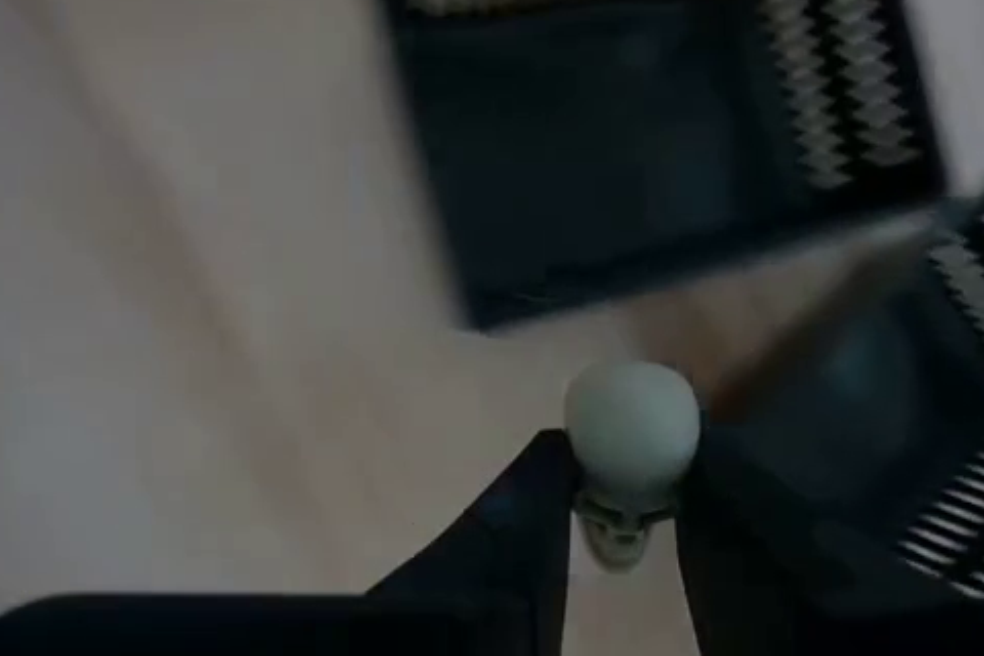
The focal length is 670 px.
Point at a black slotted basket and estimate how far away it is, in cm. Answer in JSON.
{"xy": [671, 111], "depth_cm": 23.1}
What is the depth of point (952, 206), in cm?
19.9
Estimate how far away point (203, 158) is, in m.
0.19
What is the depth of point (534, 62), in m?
0.22
